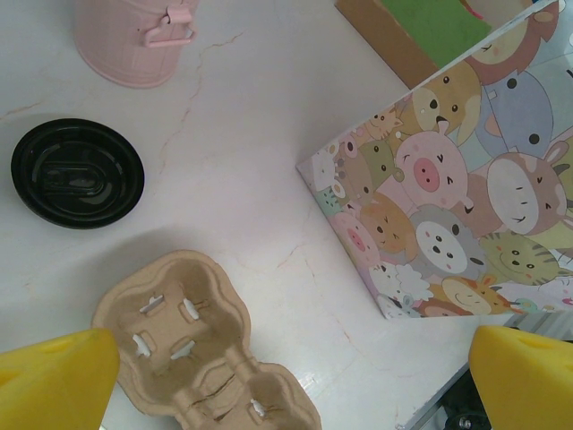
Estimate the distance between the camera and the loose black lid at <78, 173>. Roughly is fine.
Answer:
Around 28 centimeters.
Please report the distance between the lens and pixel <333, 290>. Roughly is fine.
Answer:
Around 39 centimeters.
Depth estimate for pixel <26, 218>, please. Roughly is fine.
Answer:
Around 26 centimeters.
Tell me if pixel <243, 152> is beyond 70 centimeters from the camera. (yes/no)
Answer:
No.
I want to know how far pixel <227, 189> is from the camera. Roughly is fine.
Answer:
Around 35 centimeters.
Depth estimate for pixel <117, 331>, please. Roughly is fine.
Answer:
Around 26 centimeters.
